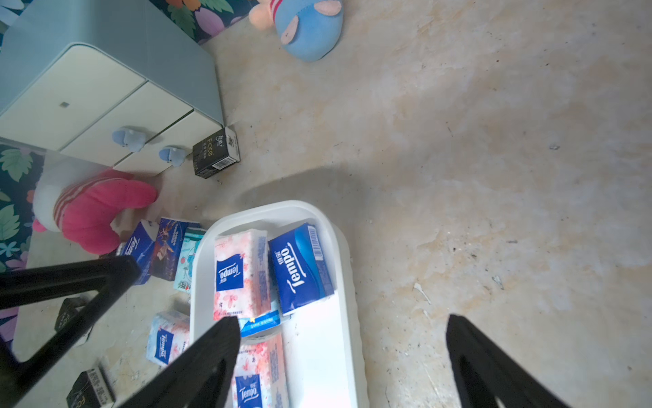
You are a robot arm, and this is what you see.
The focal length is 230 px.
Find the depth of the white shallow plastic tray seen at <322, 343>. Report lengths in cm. around 23.8 cm
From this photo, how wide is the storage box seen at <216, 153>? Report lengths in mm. around 70 mm
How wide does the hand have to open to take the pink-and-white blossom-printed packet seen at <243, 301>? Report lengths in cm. around 5.2 cm
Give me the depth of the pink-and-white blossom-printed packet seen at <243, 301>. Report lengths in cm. around 20.7 cm
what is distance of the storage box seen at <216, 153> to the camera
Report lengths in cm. around 31.5 cm
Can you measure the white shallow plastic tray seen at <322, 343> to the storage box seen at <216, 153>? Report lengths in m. around 0.261 m
